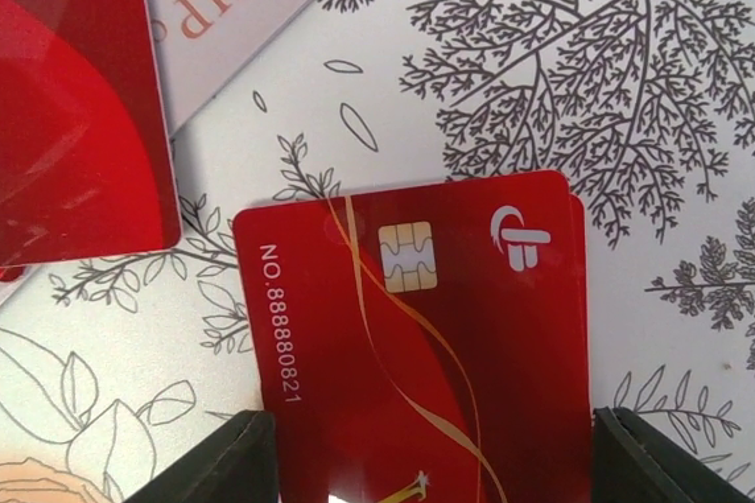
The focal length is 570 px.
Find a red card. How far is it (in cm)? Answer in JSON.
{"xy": [412, 284], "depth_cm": 9.2}
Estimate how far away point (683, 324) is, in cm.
9.5
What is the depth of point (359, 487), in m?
0.097
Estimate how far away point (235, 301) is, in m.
0.094
